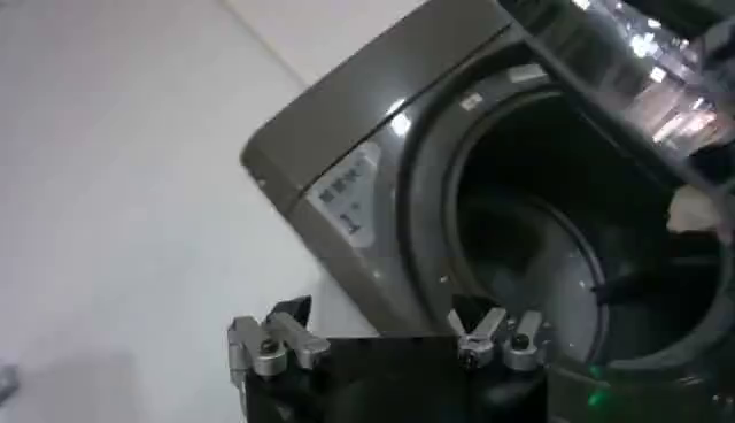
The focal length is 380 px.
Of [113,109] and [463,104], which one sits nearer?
[463,104]

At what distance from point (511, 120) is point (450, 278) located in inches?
10.78

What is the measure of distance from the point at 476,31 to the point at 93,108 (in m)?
1.600

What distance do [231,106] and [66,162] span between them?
2.213 feet

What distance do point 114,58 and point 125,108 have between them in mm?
292

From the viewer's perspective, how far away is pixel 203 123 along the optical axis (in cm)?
148.8

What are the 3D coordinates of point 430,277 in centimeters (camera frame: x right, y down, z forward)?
(8.2, 8.1, 50.6)

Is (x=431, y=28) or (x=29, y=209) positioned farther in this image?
(x=29, y=209)

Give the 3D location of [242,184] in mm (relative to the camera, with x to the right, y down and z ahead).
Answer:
(-459, -116, 1383)

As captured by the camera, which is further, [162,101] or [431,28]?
[162,101]

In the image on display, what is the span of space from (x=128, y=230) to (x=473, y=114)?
50.75 inches

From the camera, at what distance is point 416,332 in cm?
48.3

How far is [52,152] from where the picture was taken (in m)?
1.485

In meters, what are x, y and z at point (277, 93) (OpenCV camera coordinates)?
(-0.366, -0.491, 1.516)

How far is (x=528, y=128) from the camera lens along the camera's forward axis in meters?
0.596

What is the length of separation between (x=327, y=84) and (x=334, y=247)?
281 mm

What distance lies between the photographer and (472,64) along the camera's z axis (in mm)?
626

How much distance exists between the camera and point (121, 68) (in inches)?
63.60

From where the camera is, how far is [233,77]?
61.41 inches

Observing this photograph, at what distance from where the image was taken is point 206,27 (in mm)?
1670

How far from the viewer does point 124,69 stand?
1614 millimetres
